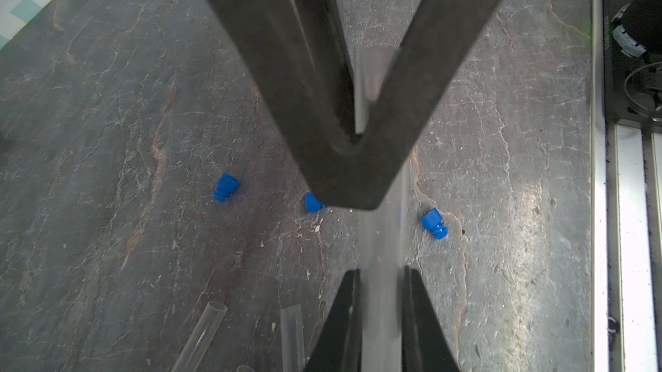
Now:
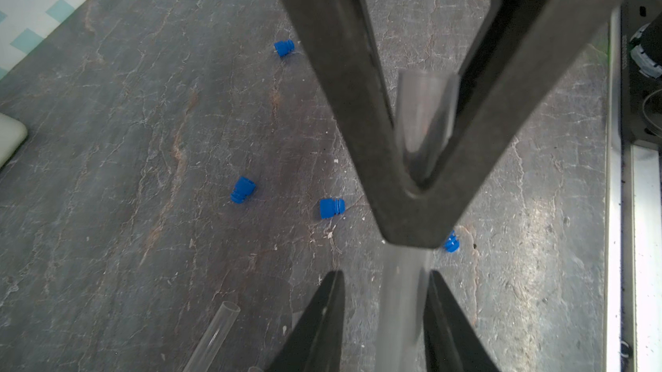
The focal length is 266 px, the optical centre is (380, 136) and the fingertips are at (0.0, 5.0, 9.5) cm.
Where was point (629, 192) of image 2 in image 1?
[614, 171]
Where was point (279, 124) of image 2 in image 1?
[262, 119]
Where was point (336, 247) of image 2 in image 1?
[324, 240]
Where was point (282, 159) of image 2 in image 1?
[266, 154]
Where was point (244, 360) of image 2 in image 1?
[233, 360]
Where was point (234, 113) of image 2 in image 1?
[215, 110]
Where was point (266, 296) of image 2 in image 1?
[253, 294]
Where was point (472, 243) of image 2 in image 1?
[461, 229]
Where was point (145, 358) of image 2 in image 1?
[130, 364]
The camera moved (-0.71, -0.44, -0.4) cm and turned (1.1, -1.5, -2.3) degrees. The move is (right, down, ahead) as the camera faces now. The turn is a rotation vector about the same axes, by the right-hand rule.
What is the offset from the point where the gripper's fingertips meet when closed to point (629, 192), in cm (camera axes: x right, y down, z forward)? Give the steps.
In image 1: (614, 171)
Lens distortion: small
With the camera's turn undone = (614, 171) rotated by (-1.1, 1.5, 2.3) degrees = (626, 187)
Disparity in y = 187 - 192 = -5 px, too small to triangulate
Depth by eye ~ 22.7 cm
Right of the camera ~ 21.2 cm
Down from the camera ~ 4.5 cm
Offset = (right, down, depth) - fingertips = (21.2, 4.5, 22.7) - (0.0, 5.0, 9.5) = (21.2, -0.5, 13.2) cm
Between the fingers? no
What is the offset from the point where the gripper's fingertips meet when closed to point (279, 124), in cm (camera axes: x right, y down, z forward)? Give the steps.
In image 1: (262, 119)
Lens distortion: small
With the camera's turn undone = (262, 119) rotated by (-1.1, 1.5, 2.3) degrees = (271, 120)
Disparity in x = 271 - 279 = -8 px, too small to triangulate
Depth by eye ~ 28.1 cm
Right of the camera = (x - centre x) * depth / focal length = (279 - 380) * 28.1 / 266 = -10.7 cm
Down from the camera = (y - centre y) * depth / focal length = (124 - 136) * 28.1 / 266 = -1.3 cm
Offset = (right, down, depth) - fingertips = (-10.7, -1.3, 28.1) - (0.0, 5.0, 9.5) = (-10.7, -6.3, 18.6) cm
Between the fingers? no
